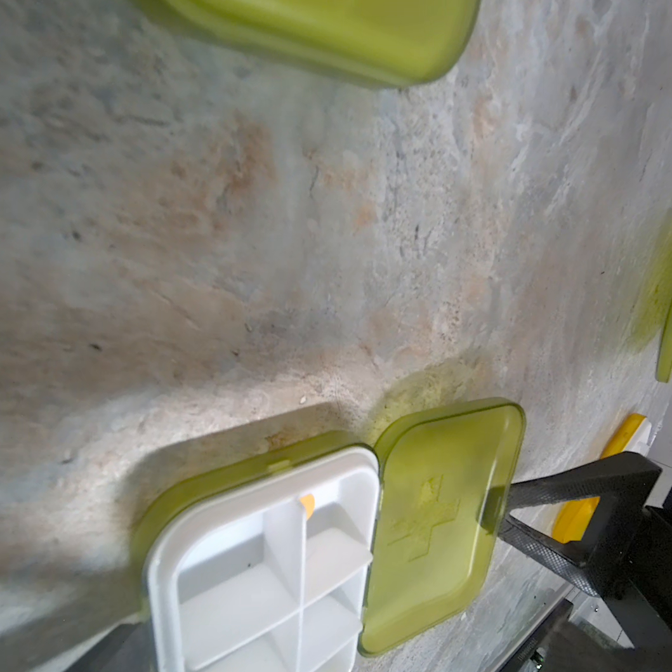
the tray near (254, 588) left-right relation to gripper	left
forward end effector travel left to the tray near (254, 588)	16 millimetres
